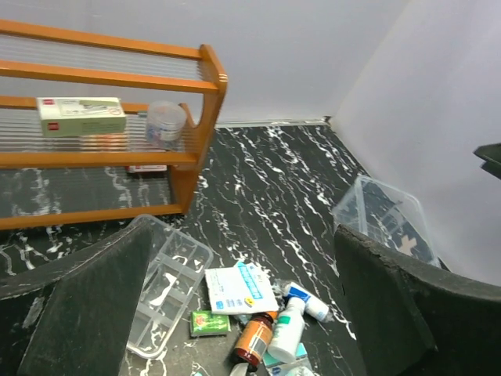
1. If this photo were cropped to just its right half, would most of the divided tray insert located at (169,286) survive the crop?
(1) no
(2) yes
(1)
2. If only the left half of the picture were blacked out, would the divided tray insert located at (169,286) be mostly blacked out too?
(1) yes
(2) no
(1)
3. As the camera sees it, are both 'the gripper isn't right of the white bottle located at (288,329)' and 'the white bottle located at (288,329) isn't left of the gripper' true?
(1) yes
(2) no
(1)
